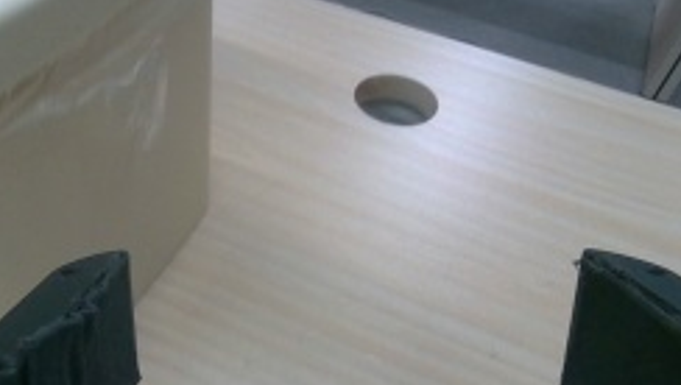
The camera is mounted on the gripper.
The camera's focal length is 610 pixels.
line length the spot at pixel x=118, y=193 to the spot at pixel x=598, y=219 (cm): 23.9
depth order the spot at pixel x=325, y=32 vs the spot at pixel x=302, y=333 - farther: spot at pixel x=325, y=32
camera-nearest of the spot at pixel x=420, y=285 and the spot at pixel x=598, y=219: spot at pixel x=420, y=285
farthest of the spot at pixel x=118, y=193 and the spot at pixel x=450, y=369: spot at pixel x=450, y=369
3D dist the spot at pixel x=523, y=319 to the spot at pixel x=302, y=333 (cm): 9.8
